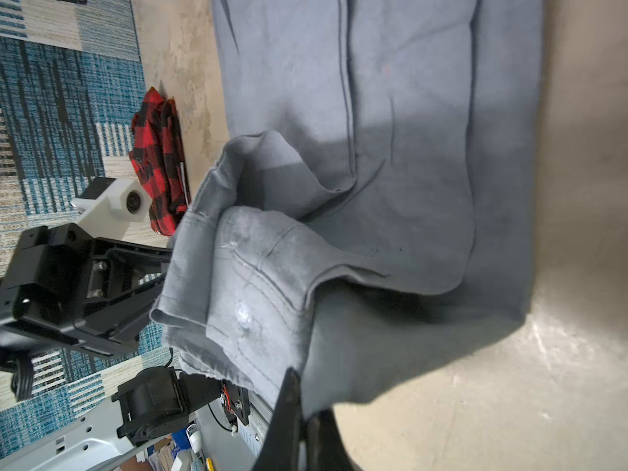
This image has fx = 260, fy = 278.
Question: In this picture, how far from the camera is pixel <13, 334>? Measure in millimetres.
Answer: Approximately 145 mm.

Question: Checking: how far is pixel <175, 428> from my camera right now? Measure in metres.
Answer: Maybe 0.390 m.

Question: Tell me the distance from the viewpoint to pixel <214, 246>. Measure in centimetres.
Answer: Somewhere near 13.8 cm.

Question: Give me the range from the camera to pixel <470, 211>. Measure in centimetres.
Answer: Close to 11.7 cm.

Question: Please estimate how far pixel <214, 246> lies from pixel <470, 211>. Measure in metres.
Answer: Roughly 0.123 m in a straight line.

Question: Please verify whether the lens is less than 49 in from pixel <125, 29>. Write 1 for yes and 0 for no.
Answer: 1

